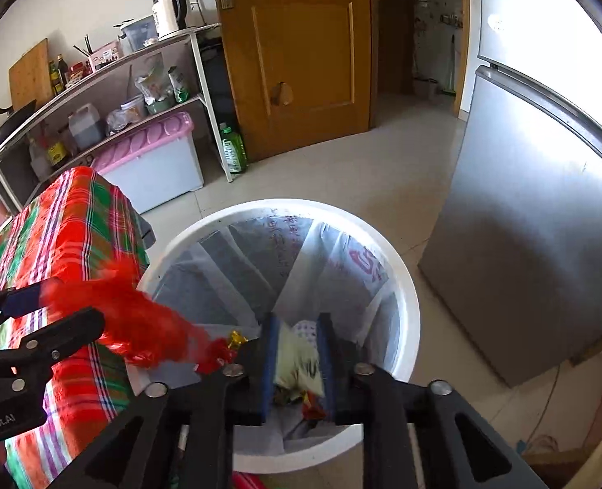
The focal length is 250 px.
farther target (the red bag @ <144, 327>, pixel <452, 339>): Pixel <452, 339>.
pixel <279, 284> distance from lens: 32 cm.
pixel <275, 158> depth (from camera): 123 cm.
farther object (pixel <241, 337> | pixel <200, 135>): Pixel <200, 135>.
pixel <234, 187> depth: 109 cm.
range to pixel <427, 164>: 118 cm.
